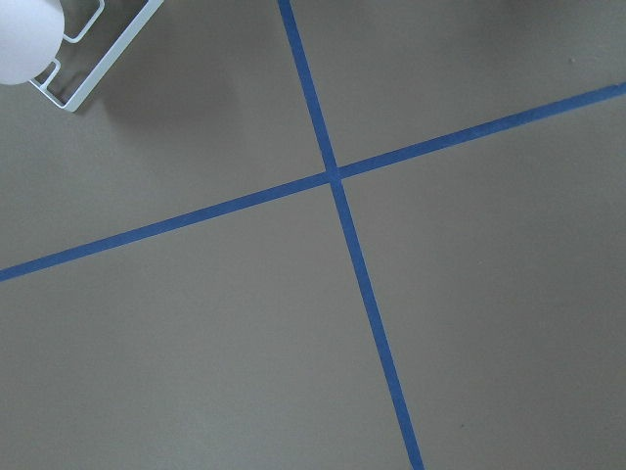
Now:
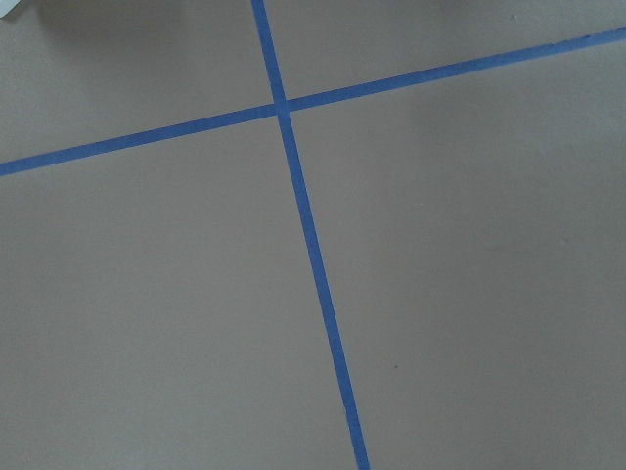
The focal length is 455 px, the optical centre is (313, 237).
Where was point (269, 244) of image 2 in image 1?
[329, 308]
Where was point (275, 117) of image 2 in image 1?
[328, 185]
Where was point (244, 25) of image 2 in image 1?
[292, 98]
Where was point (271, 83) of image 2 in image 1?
[322, 152]
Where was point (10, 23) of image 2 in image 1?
[81, 115]
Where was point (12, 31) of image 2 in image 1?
[83, 124]
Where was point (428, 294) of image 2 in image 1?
[493, 353]
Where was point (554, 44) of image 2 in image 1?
[618, 85]
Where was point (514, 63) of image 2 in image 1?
[574, 109]
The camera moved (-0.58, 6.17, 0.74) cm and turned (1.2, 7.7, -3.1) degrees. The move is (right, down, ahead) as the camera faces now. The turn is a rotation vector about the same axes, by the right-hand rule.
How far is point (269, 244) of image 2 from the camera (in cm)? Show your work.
Match in image 1: (329, 308)
Lens distortion: small
Without the rotation = (329, 308) rotated by (-1.2, -7.7, 3.1) degrees = (264, 317)
Shift in y = 317 - 244 = 73 px
Pixels from centre = 317 - 237 = 80 px
Depth = (focal length × move down - pixels from centre × move ahead) / shift = (455 × 6.17 - 80 × 0.74) / 73 = (2807.35 - 59.2) / 73 = 2748.15 / 73 = 37.6 cm
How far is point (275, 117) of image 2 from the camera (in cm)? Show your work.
Match in image 1: (328, 185)
Lens distortion: small
Without the rotation = (328, 185) rotated by (-1.2, -7.7, 3.1) degrees = (269, 194)
Shift in y = 194 - 117 = 77 px
Pixels from centre = 194 - 237 = -43 px
Depth = (focal length × move down - pixels from centre × move ahead) / shift = (455 × 6.17 - (-43) × 0.74) / 77 = (2807.35 - (-31.82)) / 77 = 2839.17 / 77 = 36.9 cm
